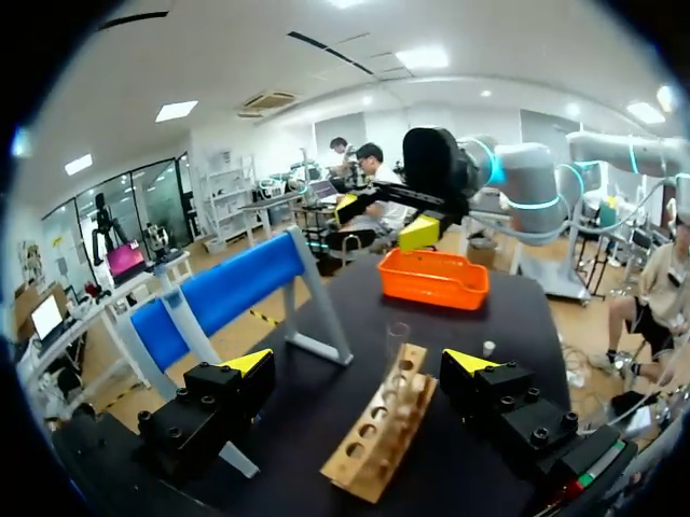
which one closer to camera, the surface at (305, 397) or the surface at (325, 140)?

That would be the surface at (305, 397).

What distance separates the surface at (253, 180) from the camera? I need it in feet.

That's 14.6 ft.

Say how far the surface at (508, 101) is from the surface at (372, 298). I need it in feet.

I'd say 16.5 ft.

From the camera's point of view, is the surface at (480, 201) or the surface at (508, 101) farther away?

The surface at (508, 101), I'd say.

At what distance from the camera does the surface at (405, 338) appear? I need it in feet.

Roughly 0.7 ft.

